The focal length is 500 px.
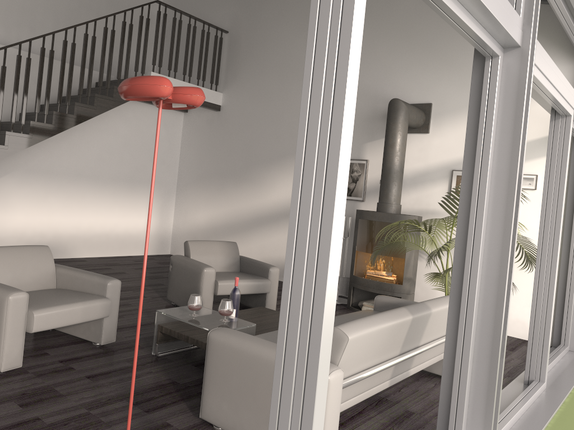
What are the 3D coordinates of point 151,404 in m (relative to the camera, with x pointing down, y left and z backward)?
(1.25, 0.81, -2.98)

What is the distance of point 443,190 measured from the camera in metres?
6.15

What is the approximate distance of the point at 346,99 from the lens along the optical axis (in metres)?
1.35

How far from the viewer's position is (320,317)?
1.35 meters

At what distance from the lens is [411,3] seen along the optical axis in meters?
6.58

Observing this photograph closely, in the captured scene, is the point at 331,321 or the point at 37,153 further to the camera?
the point at 37,153

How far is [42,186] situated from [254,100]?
3.53m

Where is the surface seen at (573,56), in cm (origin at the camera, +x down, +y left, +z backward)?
(-151, -308, -535)

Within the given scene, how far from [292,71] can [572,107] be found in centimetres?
465

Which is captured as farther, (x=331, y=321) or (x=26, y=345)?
(x=26, y=345)

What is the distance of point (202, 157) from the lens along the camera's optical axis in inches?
353

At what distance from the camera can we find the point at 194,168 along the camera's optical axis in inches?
357

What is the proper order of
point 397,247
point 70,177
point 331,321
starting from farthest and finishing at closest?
point 70,177
point 397,247
point 331,321

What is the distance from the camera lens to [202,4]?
30.2ft

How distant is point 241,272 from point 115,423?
304cm

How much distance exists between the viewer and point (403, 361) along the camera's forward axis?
316 centimetres

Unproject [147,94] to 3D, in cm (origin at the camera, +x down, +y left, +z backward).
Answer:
(-44, 60, -215)

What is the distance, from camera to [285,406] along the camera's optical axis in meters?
1.40

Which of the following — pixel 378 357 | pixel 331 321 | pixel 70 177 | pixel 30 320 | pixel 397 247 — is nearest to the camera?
pixel 331 321

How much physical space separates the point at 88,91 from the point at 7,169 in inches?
64.5

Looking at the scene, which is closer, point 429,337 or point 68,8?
point 429,337

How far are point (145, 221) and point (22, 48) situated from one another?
3434mm

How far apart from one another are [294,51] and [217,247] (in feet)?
11.9
